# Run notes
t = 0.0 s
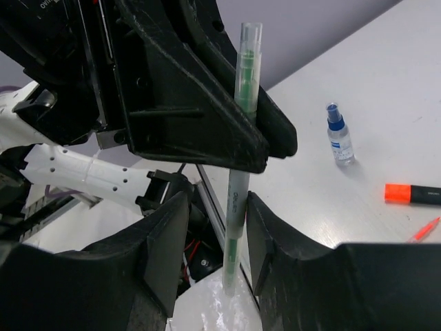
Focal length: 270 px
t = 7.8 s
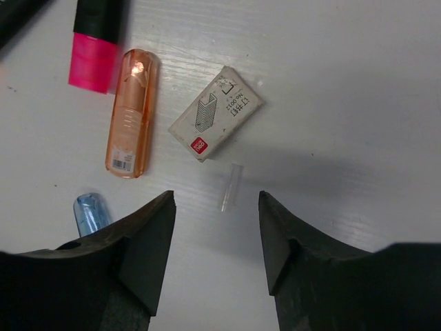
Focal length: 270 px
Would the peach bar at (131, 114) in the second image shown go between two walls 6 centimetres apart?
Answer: yep
